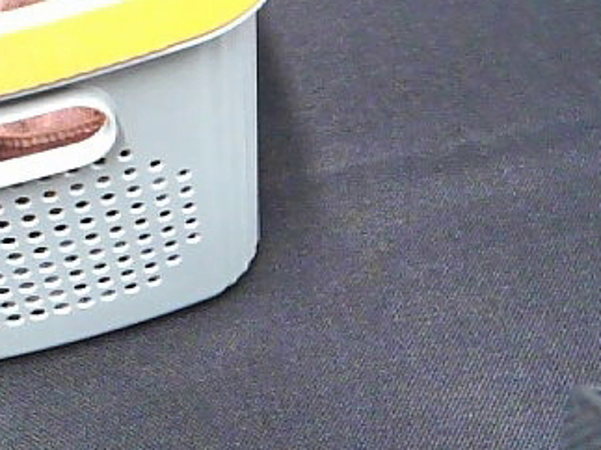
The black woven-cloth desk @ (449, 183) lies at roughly 19 in from the camera.
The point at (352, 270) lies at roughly 18 in from the camera.
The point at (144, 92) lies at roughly 12 in from the camera.
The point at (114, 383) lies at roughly 16 in from the camera.
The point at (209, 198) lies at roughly 15 in from the camera.
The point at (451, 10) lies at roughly 23 in from the camera.
